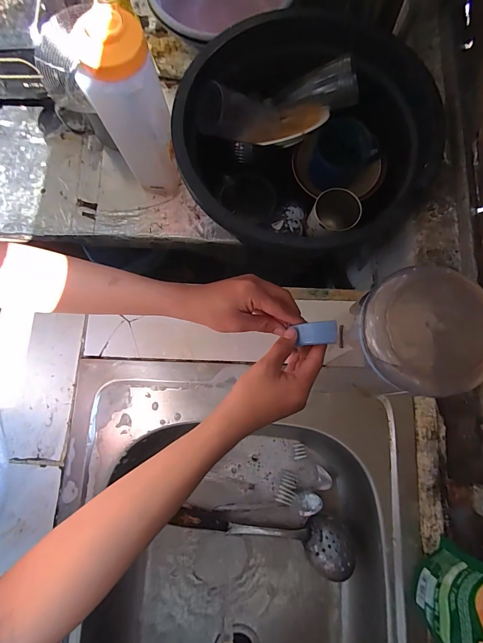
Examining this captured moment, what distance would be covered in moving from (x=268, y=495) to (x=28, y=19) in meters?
0.914

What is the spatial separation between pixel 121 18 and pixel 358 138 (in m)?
0.430

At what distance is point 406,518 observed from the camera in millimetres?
428

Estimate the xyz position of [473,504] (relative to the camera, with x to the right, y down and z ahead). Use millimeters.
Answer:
(269, 212, 381)

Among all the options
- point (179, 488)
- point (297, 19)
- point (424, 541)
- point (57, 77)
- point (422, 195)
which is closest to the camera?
point (179, 488)

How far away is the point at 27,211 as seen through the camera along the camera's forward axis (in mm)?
724

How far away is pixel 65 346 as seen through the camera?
0.489 metres

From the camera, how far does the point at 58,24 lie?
23.23 inches

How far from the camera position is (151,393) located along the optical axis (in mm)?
470

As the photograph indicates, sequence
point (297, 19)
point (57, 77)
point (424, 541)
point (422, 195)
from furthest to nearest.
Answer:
point (57, 77)
point (297, 19)
point (422, 195)
point (424, 541)

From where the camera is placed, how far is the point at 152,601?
20.22 inches

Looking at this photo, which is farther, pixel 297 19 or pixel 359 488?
pixel 297 19

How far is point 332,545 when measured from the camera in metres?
0.512

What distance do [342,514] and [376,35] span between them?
0.805m

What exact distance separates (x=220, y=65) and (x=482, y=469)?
729 millimetres

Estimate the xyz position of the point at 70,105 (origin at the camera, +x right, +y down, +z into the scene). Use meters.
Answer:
(-0.310, -0.394, 0.613)

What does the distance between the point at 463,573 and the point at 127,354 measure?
47.8 centimetres

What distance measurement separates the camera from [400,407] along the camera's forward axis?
454 millimetres

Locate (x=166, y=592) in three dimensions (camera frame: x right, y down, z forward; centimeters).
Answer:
(-11.2, 40.9, 51.6)

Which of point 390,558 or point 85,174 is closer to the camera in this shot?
point 390,558

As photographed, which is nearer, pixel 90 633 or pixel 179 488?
pixel 179 488

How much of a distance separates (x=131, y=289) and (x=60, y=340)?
186 mm

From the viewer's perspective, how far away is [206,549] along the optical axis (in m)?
0.525
